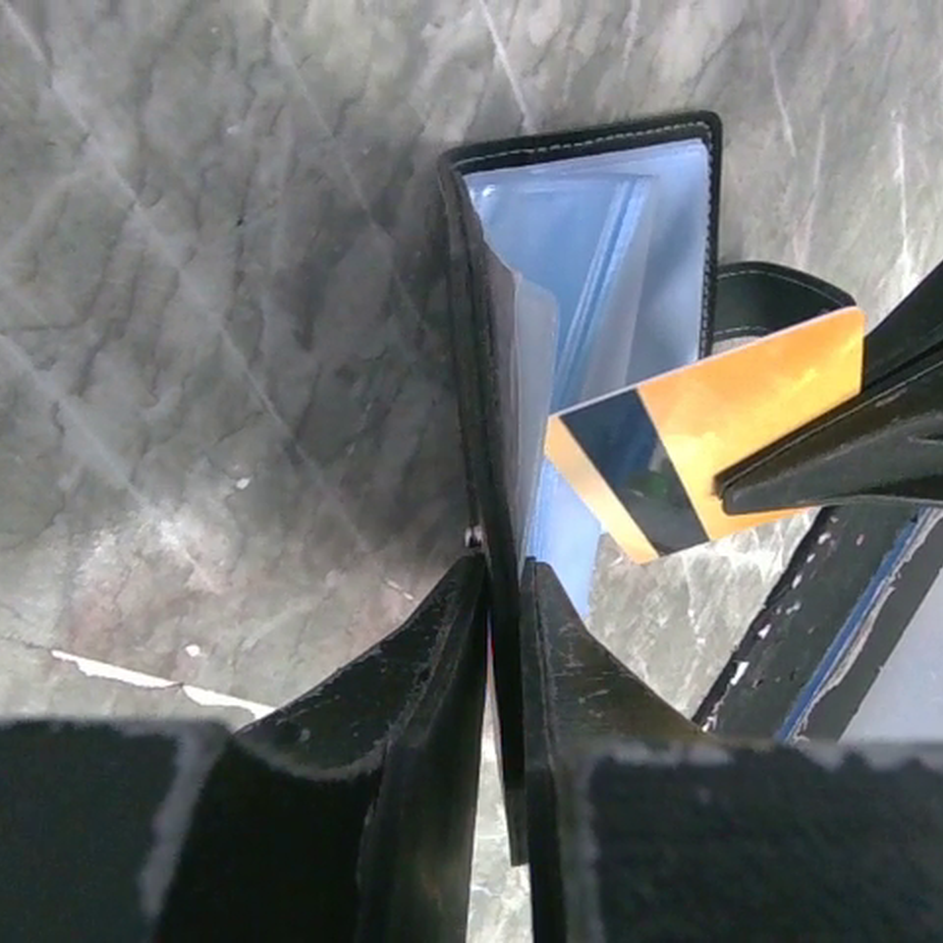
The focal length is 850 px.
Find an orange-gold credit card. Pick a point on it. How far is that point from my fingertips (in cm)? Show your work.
Where the fingertips would meet: at (505, 576), depth ≈ 14.9 cm
Orange-gold credit card: at (643, 446), depth ≈ 15.0 cm
Ahead = object depth − fingertip depth = 15.0 − 14.9 = 0.1 cm
Right of the fingertips ≈ 2.4 cm
Down from the fingertips ≈ -2.3 cm
Distance = √(ahead² + right² + down²) = √(0.1² + 2.4² + (-2.3)²) = 3.3 cm
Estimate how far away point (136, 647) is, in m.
0.162
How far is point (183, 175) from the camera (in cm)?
13.8
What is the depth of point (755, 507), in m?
0.172
